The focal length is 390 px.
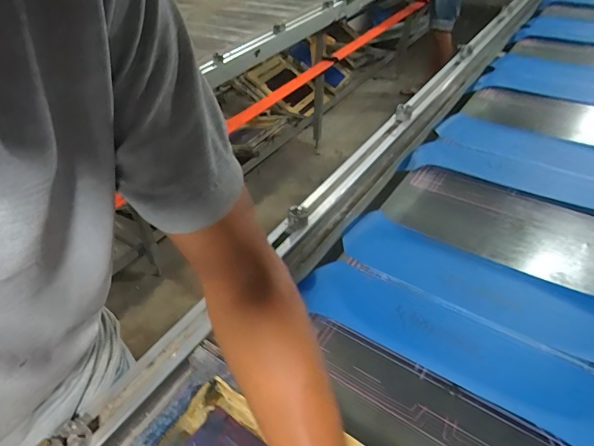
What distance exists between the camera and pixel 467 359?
1.841 feet

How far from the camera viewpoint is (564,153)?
0.950 meters

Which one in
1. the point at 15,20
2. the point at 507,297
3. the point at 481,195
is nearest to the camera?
the point at 15,20

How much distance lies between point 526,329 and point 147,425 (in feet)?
1.832

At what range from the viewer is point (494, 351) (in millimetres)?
573

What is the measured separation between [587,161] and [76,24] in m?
1.028

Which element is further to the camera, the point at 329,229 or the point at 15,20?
the point at 329,229

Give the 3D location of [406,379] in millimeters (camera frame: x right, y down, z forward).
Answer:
(149, 219, 542)

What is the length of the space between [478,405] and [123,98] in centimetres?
54.3

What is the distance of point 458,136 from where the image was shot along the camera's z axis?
1017 millimetres

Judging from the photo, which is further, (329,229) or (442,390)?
(329,229)

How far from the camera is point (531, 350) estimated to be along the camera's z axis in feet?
1.915

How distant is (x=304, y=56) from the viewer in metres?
2.517

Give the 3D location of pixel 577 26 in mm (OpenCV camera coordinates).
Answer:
(1023, -718, 1632)

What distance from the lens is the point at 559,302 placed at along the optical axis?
642mm

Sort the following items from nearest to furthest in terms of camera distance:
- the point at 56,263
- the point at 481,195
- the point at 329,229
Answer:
the point at 56,263, the point at 329,229, the point at 481,195

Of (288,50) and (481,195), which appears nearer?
(481,195)

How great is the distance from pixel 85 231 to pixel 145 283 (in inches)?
59.66

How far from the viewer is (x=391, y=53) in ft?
8.447

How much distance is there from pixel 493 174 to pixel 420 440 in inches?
25.59

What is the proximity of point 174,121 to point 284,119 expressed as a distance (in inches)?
77.01

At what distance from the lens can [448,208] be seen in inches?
33.22

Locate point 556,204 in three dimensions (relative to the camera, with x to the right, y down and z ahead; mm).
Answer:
(504, -32, 835)
